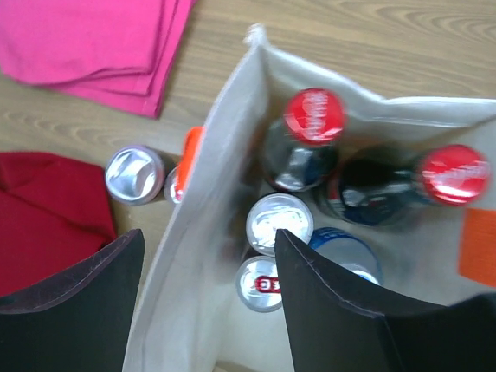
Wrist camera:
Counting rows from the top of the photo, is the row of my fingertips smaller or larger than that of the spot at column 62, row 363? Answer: Smaller
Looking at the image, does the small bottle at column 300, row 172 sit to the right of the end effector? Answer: Yes
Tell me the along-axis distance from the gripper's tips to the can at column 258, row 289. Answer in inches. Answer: Approximately 1.9in
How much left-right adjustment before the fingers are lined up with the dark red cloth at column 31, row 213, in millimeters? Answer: Left by 244mm
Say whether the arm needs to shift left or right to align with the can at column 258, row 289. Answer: Right
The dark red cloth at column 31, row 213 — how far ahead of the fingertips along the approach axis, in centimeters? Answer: Approximately 18.7cm
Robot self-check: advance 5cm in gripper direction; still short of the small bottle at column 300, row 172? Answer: Yes
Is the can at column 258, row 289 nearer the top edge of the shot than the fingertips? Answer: No
